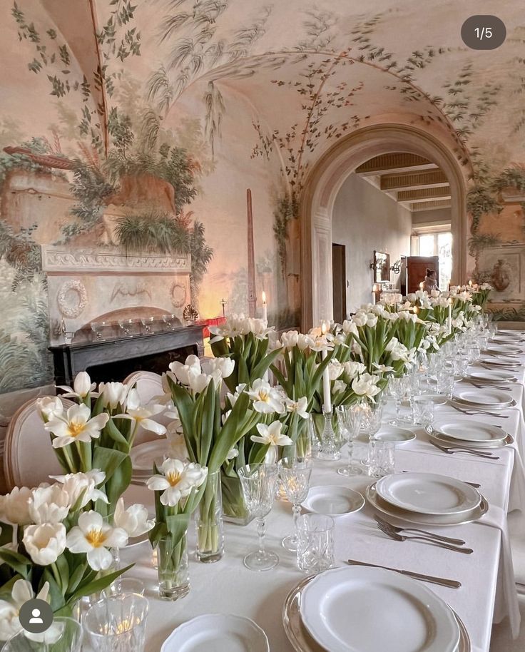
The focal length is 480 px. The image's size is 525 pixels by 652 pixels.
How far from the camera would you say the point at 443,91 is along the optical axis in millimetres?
6242

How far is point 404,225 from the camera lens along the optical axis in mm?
15734

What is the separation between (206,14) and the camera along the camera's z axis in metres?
4.38

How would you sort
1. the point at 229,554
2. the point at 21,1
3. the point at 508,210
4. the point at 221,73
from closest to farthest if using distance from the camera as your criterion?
1. the point at 229,554
2. the point at 21,1
3. the point at 221,73
4. the point at 508,210

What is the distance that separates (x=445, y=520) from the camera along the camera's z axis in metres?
1.33

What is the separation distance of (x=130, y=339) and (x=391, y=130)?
5.18 m

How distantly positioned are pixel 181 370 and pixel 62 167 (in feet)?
11.7

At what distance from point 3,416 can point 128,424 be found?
3.08m

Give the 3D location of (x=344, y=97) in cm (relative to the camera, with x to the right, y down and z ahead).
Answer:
(114, -319, 673)

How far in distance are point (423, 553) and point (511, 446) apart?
3.14 ft

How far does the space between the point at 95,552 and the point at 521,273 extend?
737cm

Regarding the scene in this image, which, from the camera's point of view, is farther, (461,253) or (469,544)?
(461,253)

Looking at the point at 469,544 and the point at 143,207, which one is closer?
the point at 469,544

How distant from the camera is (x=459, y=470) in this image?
1.73 m

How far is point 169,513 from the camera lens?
39.6 inches

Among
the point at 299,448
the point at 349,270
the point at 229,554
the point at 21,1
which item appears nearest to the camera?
the point at 229,554

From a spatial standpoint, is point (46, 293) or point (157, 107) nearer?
point (46, 293)

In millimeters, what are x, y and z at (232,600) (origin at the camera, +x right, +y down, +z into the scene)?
(-64, 591, 1041)

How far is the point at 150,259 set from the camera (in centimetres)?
509

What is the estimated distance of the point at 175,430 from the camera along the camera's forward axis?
1265 mm

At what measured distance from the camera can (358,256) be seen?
461 inches

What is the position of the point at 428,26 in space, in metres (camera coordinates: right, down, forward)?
(1.72, -3.10, 5.00)

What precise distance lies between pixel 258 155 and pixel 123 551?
6700 millimetres
